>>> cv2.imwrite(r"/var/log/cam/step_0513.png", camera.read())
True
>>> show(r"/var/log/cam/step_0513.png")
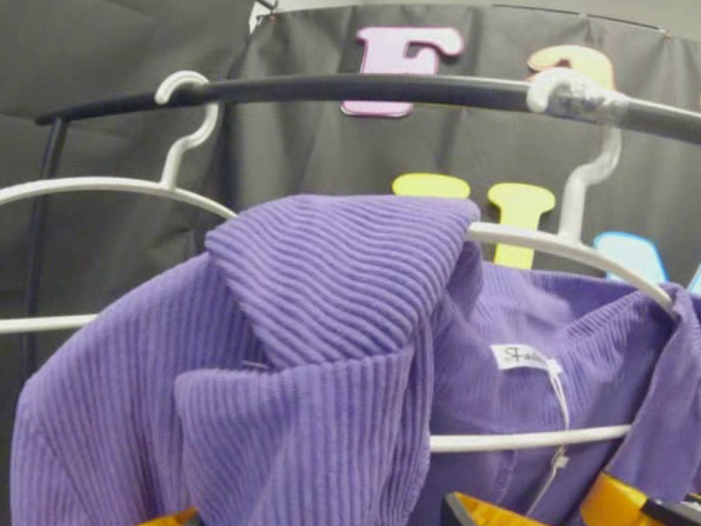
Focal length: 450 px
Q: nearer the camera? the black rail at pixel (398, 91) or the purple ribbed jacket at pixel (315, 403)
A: the purple ribbed jacket
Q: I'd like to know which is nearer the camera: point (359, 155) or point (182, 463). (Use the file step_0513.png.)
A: point (182, 463)
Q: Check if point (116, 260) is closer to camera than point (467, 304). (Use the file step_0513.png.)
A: nope
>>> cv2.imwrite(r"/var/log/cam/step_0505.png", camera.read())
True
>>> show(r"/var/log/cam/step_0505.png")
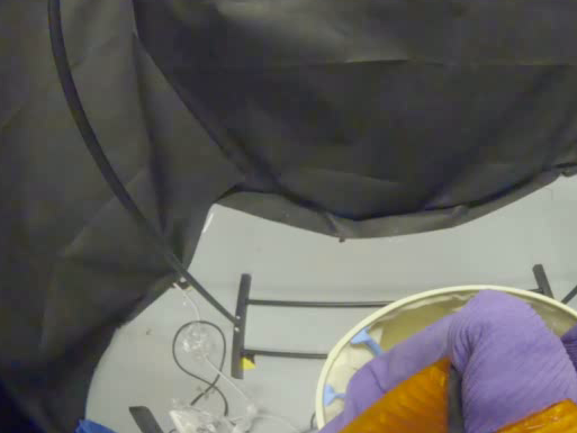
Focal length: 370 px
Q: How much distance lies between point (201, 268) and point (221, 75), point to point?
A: 69.2 centimetres
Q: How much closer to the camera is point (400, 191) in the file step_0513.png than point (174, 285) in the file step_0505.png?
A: 21.6 centimetres
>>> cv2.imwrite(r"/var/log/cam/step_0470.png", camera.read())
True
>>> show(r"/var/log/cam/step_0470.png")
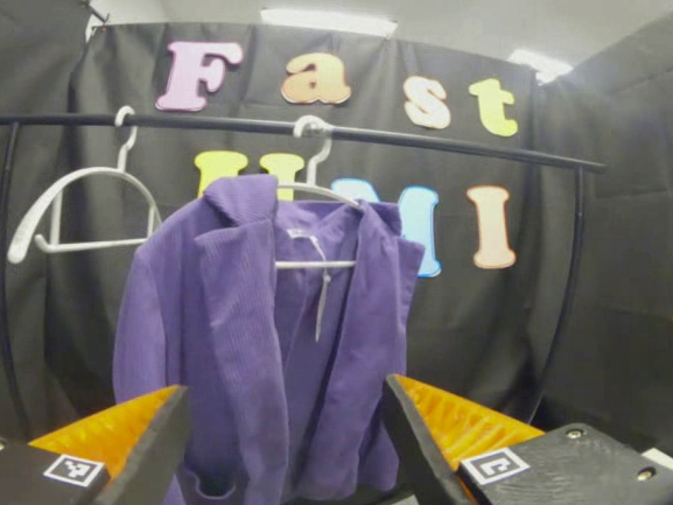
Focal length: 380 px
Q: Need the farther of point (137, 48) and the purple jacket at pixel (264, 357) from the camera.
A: point (137, 48)
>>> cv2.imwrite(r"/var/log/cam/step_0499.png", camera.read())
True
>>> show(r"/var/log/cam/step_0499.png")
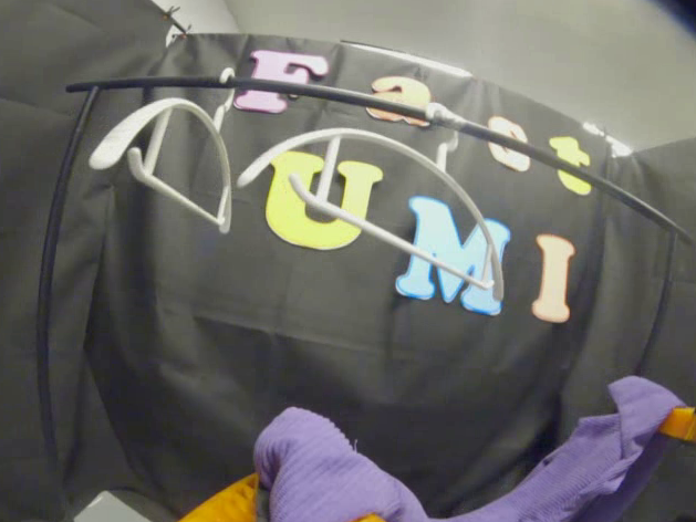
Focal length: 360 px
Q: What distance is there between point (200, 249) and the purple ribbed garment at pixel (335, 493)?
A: 98.5 centimetres
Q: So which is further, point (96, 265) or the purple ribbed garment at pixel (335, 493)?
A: point (96, 265)
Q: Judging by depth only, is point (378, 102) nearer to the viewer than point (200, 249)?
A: yep
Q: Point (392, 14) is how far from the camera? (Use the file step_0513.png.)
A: 109.6 centimetres
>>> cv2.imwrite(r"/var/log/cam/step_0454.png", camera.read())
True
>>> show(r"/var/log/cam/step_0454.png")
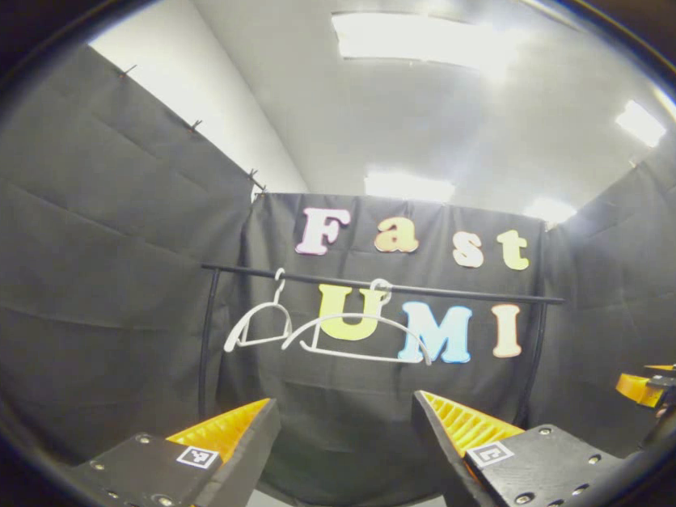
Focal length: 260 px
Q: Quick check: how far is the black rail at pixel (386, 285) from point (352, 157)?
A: 274.5 centimetres
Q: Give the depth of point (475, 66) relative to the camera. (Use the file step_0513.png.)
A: 99.5 centimetres
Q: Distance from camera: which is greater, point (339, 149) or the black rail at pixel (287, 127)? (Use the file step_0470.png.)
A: point (339, 149)
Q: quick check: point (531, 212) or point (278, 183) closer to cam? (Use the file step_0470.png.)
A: point (278, 183)
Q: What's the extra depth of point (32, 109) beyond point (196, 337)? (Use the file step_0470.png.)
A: 48.1 centimetres
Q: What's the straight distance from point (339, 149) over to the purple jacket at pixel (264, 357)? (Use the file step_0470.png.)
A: 96.2 centimetres
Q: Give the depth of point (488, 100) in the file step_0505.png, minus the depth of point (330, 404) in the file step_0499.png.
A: -14.7 centimetres
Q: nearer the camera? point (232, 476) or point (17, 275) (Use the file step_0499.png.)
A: point (17, 275)
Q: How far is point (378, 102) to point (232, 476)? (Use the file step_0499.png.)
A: 122.5 centimetres
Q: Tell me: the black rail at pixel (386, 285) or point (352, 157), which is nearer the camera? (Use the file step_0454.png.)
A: the black rail at pixel (386, 285)
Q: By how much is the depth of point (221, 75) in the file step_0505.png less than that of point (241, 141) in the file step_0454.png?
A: 83.2 centimetres
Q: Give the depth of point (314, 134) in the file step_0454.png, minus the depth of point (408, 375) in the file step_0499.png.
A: 158.4 centimetres
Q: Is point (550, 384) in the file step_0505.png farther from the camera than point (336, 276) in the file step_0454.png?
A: nope
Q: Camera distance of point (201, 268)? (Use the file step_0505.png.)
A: 123.4 centimetres
